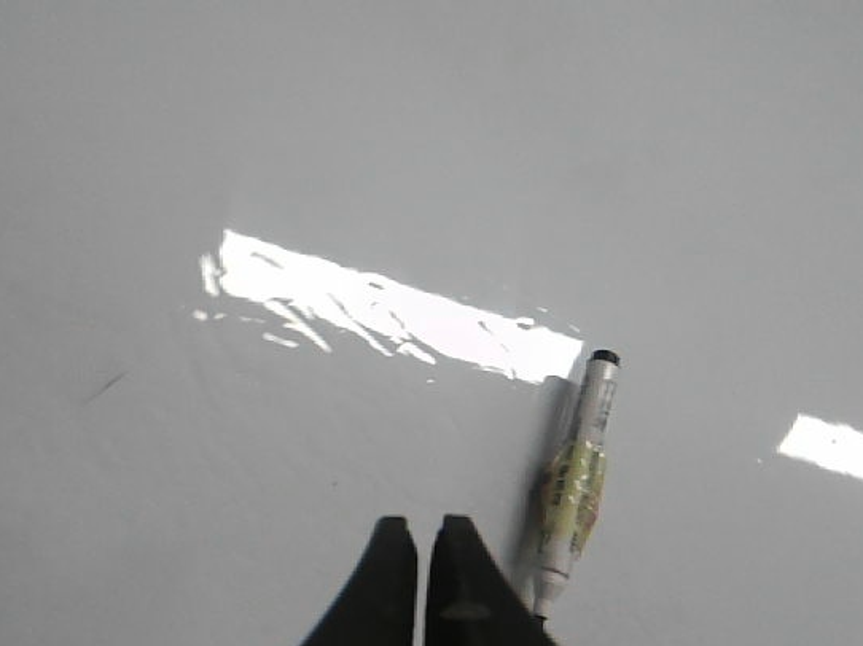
I want to know the distance between the gripper fingertips and the marker located at (577, 486). A rough figure will do. Tell me briefly.
=> 227 millimetres, roughly.
I want to know the distance between the gripper fingertips and the board located at (236, 158). A rough figure will do. Tell me briefly.
=> 264 millimetres, roughly.
